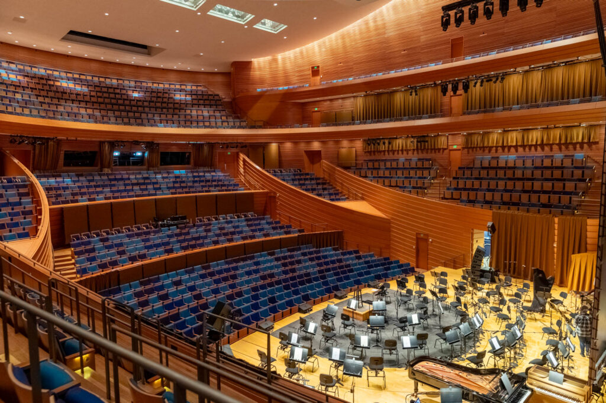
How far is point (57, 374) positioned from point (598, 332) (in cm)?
666

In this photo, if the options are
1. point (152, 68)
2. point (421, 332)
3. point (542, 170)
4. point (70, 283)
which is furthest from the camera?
point (152, 68)

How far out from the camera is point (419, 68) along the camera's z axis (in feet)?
51.9

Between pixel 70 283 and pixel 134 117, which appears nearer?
pixel 70 283

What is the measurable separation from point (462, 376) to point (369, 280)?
19.7 ft

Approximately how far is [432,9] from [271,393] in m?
18.0

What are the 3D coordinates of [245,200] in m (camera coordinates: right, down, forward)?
(-2.49, -0.06, 17.28)

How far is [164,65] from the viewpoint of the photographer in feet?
67.9

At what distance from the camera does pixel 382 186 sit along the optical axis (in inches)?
627

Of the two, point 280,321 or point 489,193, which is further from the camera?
point 489,193

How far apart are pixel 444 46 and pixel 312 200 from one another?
8153mm

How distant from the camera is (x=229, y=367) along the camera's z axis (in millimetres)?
4320

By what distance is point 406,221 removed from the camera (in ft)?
48.8

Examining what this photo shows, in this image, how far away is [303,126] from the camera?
65.4 feet

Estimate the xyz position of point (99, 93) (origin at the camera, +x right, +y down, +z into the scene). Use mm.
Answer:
(-9371, -4964, 18375)

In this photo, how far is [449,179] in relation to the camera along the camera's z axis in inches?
634

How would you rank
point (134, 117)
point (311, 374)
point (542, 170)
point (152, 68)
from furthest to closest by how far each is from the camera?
point (152, 68), point (134, 117), point (542, 170), point (311, 374)

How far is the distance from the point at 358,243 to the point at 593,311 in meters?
10.3

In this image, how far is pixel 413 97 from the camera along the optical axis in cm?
1764

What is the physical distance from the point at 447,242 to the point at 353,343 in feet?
25.2

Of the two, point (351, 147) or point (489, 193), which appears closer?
point (489, 193)

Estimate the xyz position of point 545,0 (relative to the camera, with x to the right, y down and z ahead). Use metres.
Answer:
(8.27, -6.88, 13.64)

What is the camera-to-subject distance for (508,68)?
13508 millimetres
